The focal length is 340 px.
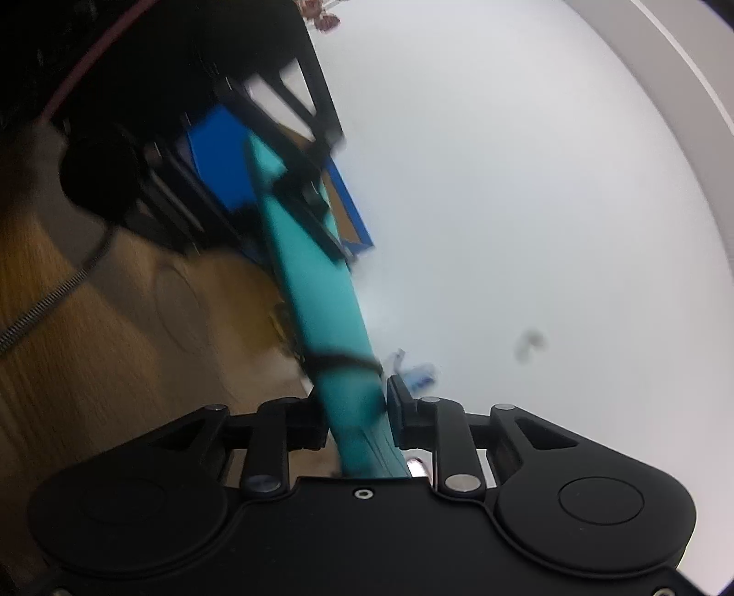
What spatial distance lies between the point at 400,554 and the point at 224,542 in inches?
1.05

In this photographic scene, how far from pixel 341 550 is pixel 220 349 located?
0.323m

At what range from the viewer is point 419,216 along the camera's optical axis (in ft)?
2.875

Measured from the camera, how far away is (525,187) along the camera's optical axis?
839 millimetres

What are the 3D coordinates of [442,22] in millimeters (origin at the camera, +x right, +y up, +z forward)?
(259, 1009, 884)

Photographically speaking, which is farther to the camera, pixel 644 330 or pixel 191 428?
pixel 644 330

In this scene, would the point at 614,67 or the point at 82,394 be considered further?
the point at 614,67

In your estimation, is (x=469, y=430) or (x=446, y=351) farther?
(x=446, y=351)

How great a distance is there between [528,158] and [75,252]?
3.317 ft

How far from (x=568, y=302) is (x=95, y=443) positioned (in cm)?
96.4

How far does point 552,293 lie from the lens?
0.821m

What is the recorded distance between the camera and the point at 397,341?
0.875 meters

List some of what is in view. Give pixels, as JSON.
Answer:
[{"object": "braided cable", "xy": [51, 307]}, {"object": "bag", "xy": [317, 294]}, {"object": "blue box", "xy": [220, 156]}]

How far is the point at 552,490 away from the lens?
49 mm

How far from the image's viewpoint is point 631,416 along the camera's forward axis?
76.6 cm

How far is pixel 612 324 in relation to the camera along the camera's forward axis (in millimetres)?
790

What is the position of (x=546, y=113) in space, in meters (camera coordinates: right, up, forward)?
(0.542, 0.596, 0.832)

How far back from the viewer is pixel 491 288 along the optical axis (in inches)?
33.28
